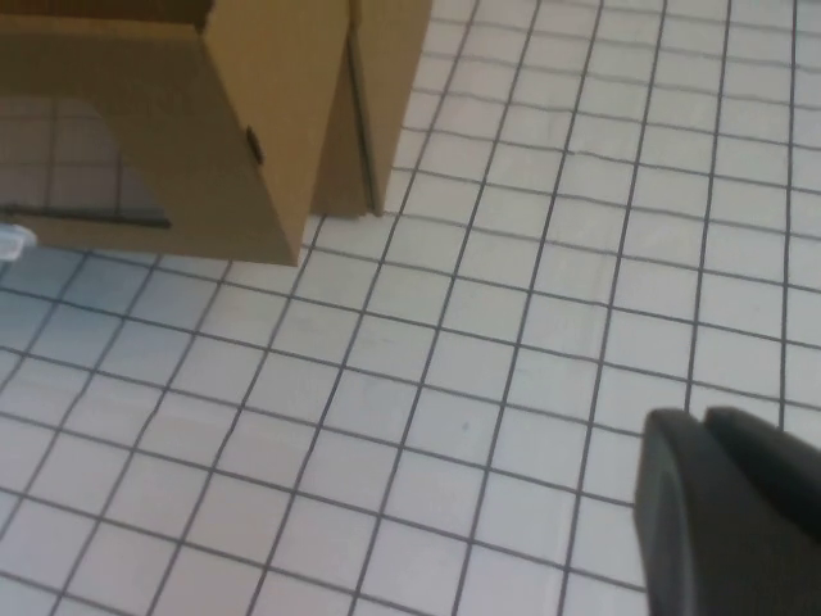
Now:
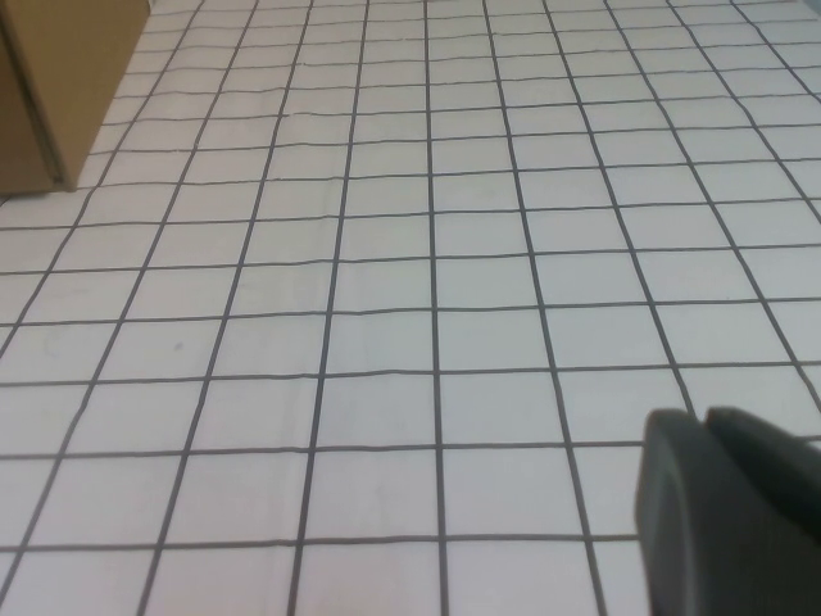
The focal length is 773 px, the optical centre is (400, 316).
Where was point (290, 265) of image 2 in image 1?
[561, 356]
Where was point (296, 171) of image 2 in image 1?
[575, 235]
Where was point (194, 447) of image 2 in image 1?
[476, 537]
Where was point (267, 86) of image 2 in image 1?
[555, 103]
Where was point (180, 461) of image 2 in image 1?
[466, 548]
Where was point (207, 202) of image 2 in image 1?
[492, 258]
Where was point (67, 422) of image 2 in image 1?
[383, 483]
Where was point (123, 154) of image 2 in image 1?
[422, 176]
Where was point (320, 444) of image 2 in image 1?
[573, 565]
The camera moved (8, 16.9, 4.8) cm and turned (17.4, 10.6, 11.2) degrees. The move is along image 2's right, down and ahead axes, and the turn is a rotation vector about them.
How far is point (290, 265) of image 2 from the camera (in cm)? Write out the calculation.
In image 1: (561, 356)
Lens distortion: small
With the camera's turn undone = (561, 356) rotated by (-17.4, -10.6, -11.2) degrees = (449, 578)
Parallax in y = 578 − 265 = 313 px
Pixels from centre = 578 − 316 = 262 px
Depth = (focal length × move down − pixels from centre × move ahead) ÷ parallax = (773 × 16.9 − 262 × 4.8) ÷ 313 = (13063.7 − 1257.6) ÷ 313 = 11806.1 ÷ 313 = 37.7 cm
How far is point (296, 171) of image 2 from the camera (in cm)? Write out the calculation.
In image 1: (575, 235)
Lens distortion: small
With the camera's turn undone = (575, 235) rotated by (-17.4, -10.6, -11.2) degrees = (434, 452)
Parallax in y = 452 − 171 = 281 px
Pixels from centre = 452 − 316 = 136 px
Depth = (focal length × move down − pixels from centre × move ahead) ÷ parallax = (773 × 16.9 − 136 × 4.8) ÷ 281 = (13063.7 − 652.8) ÷ 281 = 12410.9 ÷ 281 = 44.2 cm
